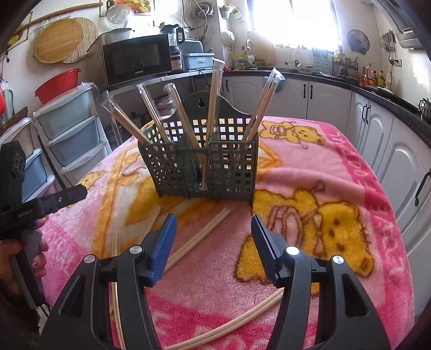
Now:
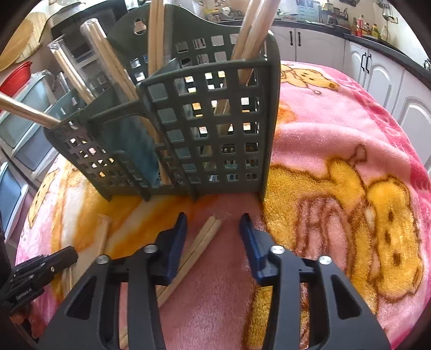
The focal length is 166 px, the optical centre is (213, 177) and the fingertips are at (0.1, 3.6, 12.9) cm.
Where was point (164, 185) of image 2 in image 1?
[202, 190]
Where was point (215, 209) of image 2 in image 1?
[227, 205]
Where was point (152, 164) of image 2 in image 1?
[194, 177]
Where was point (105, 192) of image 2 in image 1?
[160, 191]
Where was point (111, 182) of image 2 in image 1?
[169, 184]
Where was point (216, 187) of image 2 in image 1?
[229, 194]
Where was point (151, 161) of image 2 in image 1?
[194, 176]
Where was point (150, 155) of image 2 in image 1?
[194, 172]
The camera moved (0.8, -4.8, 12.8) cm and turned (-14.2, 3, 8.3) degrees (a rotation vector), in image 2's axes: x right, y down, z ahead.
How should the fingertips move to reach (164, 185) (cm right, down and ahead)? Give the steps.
In image 1: (202, 190)
Lens distortion: small
Without the rotation = (202, 190) rotated by (14.2, -3, -8.3) degrees = (192, 151)
Disparity in y = 151 - 185 = -34 px
Pixels from centre = 151 - 177 = -26 px
Depth = (focal length · move down - pixels from centre · move ahead) / disparity = (166 · (-4.8) - (-26) · 12.8) / (-34) = (-796.8 - (-332.8)) / (-34) = -464 / (-34) = 13.6 cm
Right of the camera ≈ -4.2 cm
Down from the camera ≈ 0.7 cm
Offset = (right, down, depth) - fingertips = (-4.2, 0.7, 13.6) - (0.1, 3.6, 12.9) = (-4.3, -2.9, 0.7) cm
Is that point where the fingertips would close? no
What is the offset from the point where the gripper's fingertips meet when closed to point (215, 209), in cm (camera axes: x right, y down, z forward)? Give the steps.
In image 1: (227, 205)
Lens distortion: small
Without the rotation = (227, 205) rotated by (14.2, -3, -8.3) degrees = (219, 162)
Disparity in y = 162 - 209 = -47 px
Pixels from centre = 162 - 177 = -15 px
Depth = (focal length · move down - pixels from centre · move ahead) / disparity = (166 · (-4.8) - (-15) · 12.8) / (-47) = (-796.8 - (-192)) / (-47) = -604.8 / (-47) = 12.9 cm
Right of the camera = (x - centre x) · depth / focal length = (215 - 213) · 12.9 / 166 = 0.2 cm
Down from the camera = (y - centre y) · depth / focal length = (209 - 177) · 12.9 / 166 = 2.5 cm
Offset = (right, down, depth) - fingertips = (0.2, 2.5, 12.9) - (0.1, 3.6, 12.9) = (0.1, -1.1, 0.0) cm
Is that point where the fingertips would close? maybe
